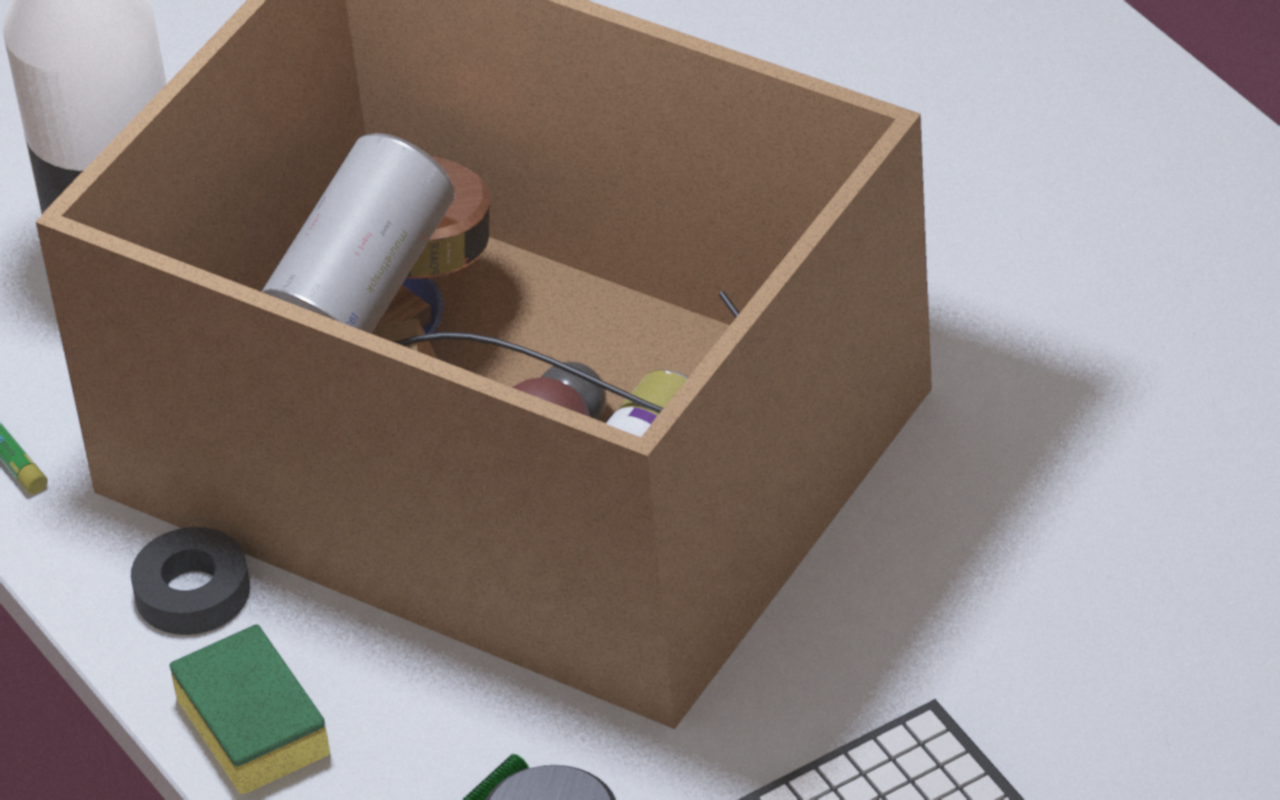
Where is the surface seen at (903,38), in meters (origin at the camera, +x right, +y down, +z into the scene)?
(0.168, -0.231, 3.123)

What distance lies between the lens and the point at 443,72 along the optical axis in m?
2.932

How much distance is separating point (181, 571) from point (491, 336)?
25.3 cm

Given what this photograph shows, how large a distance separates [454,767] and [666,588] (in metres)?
0.170

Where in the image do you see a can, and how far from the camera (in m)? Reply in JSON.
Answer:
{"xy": [365, 232], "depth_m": 2.798}

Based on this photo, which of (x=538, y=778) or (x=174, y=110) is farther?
(x=174, y=110)

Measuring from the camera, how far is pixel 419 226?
9.245 feet

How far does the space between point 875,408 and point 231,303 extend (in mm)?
394

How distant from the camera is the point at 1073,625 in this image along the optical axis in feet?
9.056

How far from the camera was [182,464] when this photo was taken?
281.7cm

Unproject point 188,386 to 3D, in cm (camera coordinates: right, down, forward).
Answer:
(-25.5, -0.8, 276.0)

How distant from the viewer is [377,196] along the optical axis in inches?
110.49

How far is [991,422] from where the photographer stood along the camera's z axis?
2.877 metres

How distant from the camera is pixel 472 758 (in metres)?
2.722

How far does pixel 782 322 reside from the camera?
2670mm

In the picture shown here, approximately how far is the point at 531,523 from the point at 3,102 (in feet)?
2.107

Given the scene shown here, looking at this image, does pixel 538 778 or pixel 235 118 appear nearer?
pixel 538 778
